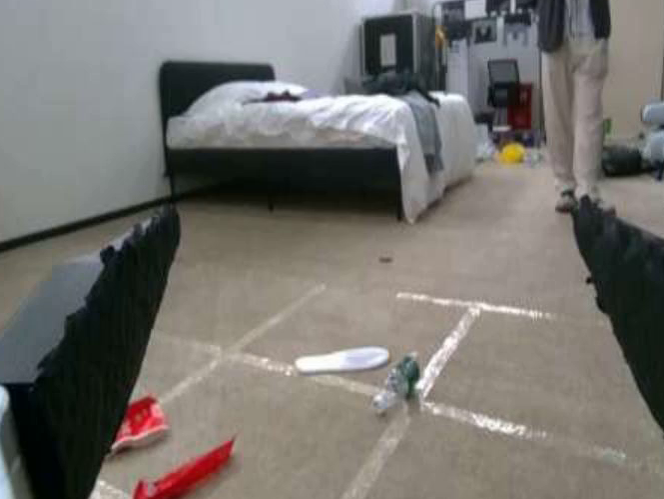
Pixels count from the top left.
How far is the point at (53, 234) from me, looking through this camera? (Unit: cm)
304 cm
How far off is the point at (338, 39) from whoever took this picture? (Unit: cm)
605 cm
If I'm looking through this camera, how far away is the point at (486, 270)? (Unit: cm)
205 cm
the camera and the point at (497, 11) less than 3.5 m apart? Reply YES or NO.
NO
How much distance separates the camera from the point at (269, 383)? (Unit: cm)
136 cm
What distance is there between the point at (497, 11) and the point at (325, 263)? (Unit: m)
4.95 m
